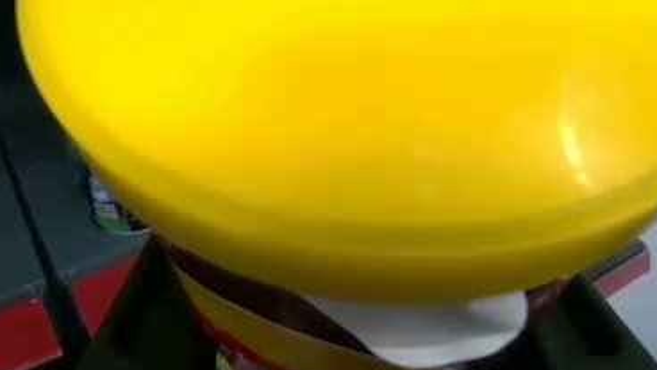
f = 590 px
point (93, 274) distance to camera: 0.34 m
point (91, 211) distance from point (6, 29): 0.25 m
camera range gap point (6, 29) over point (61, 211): 0.13 m
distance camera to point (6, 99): 0.51 m
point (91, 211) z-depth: 0.38 m
